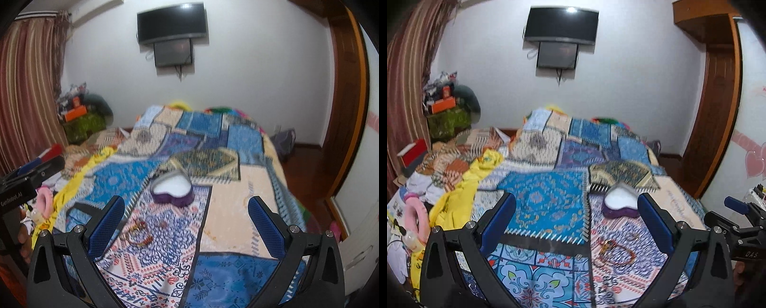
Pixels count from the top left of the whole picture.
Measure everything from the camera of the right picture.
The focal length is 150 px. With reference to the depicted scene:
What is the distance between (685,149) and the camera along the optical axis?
6.316 feet

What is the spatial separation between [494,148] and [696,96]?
8.630 feet

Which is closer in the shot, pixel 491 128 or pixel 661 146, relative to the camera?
pixel 491 128

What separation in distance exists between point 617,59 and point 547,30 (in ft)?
2.73

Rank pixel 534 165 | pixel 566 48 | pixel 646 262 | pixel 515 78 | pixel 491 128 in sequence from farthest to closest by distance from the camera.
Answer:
pixel 515 78 → pixel 566 48 → pixel 491 128 → pixel 534 165 → pixel 646 262

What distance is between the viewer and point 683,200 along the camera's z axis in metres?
0.36

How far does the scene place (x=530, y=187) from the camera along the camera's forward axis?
366mm

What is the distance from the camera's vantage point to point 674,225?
0.06m

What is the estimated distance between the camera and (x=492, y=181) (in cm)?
38.0

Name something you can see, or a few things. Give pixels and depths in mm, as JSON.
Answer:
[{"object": "crumpled yellow cloth", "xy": [465, 187], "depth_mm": 366}]

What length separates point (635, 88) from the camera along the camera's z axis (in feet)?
4.96

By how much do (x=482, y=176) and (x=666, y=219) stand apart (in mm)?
560

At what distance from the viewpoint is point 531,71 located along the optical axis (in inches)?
52.23

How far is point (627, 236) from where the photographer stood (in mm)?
251

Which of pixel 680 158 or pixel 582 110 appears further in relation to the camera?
pixel 680 158

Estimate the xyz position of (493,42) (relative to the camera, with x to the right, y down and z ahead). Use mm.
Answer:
(-940, -1252, 1079)

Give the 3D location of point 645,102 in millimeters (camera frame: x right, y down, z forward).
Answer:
(857, -623, 1602)

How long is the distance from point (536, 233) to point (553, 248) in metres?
0.04
